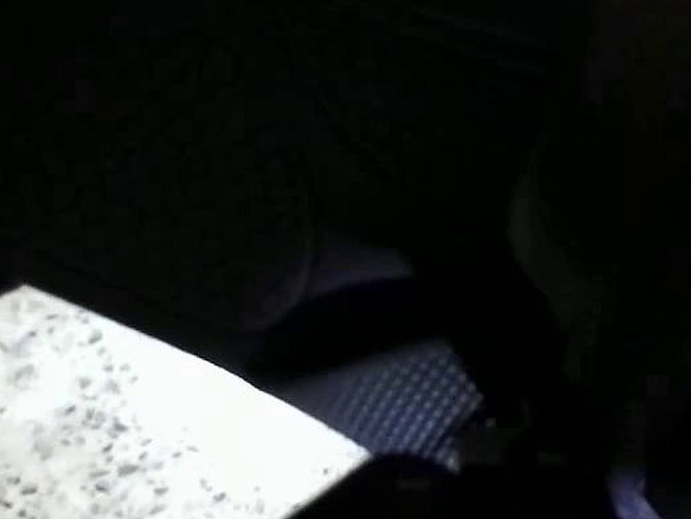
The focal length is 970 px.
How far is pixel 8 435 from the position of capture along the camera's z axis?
0.836 feet

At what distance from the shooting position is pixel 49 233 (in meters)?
0.188

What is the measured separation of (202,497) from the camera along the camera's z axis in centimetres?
27.2

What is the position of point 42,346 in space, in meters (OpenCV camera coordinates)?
(-0.076, 0.022, 0.250)

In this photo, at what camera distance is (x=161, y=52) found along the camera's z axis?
0.570 ft

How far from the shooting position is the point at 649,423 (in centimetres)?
13.9

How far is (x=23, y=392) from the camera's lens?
25.2cm

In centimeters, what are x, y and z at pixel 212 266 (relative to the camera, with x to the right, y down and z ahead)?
(-2.4, 0.1, 18.1)

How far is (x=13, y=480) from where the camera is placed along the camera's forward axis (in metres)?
0.259

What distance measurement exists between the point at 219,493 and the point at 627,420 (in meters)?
0.162

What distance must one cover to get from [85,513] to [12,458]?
2.5cm

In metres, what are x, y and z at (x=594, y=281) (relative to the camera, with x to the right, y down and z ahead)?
(0.037, 0.003, 0.143)

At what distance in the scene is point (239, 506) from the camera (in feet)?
0.904

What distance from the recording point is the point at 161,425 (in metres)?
0.263
